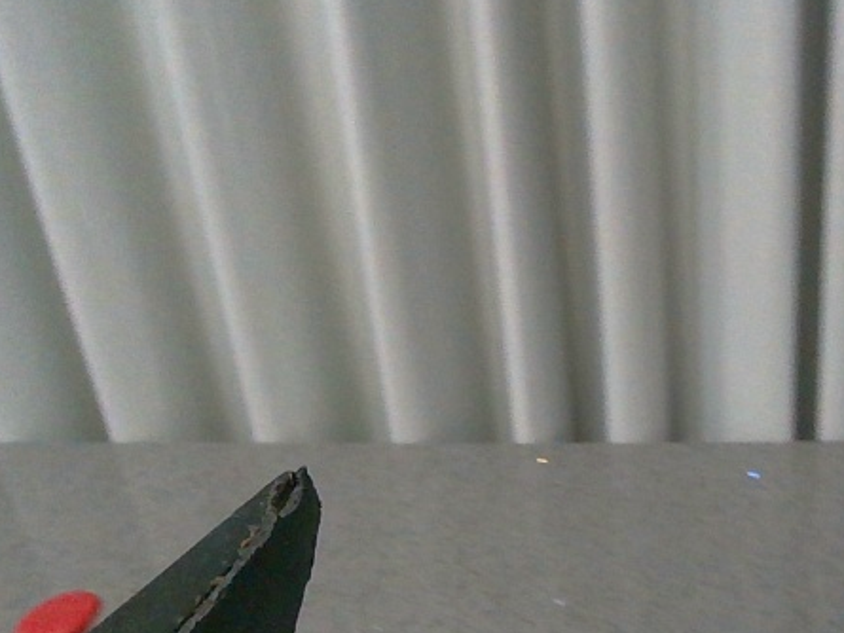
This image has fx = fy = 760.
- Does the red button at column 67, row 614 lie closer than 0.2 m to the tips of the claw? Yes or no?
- No
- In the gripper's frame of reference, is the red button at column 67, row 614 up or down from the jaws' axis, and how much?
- 0.240 m down
